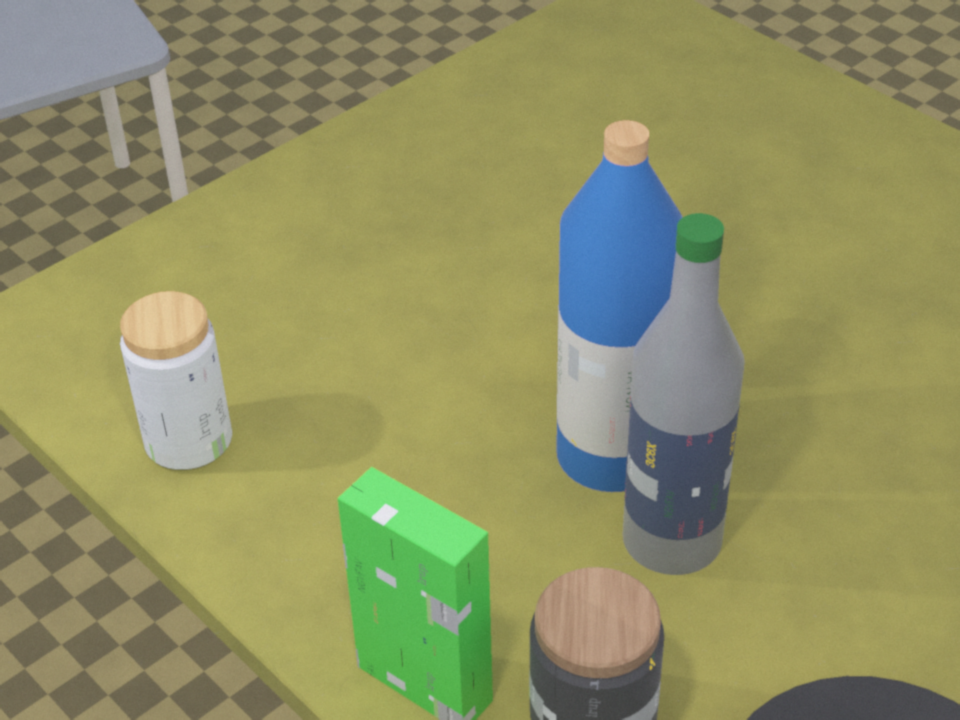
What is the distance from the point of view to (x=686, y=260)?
1.037 meters

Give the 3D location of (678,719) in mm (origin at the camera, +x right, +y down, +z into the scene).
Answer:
(137, 248, 1119)

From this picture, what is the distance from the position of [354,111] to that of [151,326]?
1.669 feet

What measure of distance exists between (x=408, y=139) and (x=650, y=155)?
242 mm

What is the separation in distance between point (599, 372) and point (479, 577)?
0.735ft

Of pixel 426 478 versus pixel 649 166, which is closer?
pixel 649 166

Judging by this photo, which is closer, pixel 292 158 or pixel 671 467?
pixel 671 467

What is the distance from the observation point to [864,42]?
11.136ft

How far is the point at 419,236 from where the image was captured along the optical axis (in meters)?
1.511

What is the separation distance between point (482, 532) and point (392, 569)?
72 mm

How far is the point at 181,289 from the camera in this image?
4.800 ft

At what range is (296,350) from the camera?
4.596 feet

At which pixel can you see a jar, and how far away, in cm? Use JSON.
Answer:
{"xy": [595, 648], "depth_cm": 102.7}

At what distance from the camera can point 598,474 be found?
4.142 feet

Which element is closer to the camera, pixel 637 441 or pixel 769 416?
pixel 637 441

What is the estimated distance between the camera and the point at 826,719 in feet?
3.614

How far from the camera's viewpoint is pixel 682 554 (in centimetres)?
119.6

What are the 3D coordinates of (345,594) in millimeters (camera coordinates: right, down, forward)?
(-100, 174, 1205)
